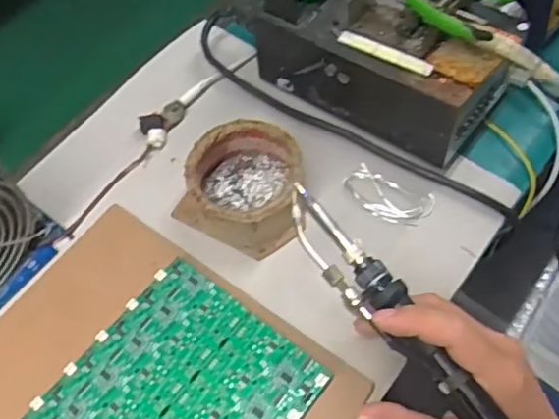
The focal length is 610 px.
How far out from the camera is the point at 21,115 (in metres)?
0.53

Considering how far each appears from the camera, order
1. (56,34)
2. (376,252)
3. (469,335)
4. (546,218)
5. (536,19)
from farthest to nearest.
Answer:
(546,218) → (56,34) → (536,19) → (376,252) → (469,335)

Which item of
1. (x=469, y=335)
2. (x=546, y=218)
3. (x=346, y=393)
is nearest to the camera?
(x=469, y=335)

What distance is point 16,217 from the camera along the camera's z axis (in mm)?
418

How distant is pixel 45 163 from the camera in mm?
488

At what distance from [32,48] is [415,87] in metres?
0.37

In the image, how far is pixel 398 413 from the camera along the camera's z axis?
0.35m

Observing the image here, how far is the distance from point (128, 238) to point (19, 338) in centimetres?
10.2

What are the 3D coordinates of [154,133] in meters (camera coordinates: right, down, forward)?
(-0.102, -0.062, 0.491)

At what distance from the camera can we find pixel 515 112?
19.31 inches

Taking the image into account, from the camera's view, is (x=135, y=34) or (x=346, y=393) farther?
(x=135, y=34)

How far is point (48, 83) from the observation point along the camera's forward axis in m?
0.56

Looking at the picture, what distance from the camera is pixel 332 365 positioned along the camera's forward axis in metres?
0.39

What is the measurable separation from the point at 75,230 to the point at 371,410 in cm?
25.6

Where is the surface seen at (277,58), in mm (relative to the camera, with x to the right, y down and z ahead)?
(-2, -122, 485)

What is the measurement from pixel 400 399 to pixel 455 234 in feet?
0.41

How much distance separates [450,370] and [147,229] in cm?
24.0

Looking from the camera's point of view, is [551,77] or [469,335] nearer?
[469,335]

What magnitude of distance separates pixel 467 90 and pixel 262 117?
17.4cm

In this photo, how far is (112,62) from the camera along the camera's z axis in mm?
582

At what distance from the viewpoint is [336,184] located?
0.46 m

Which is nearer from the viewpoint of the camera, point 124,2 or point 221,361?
point 221,361

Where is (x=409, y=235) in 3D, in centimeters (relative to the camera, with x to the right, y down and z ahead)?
(9.2, 1.8, 43.2)
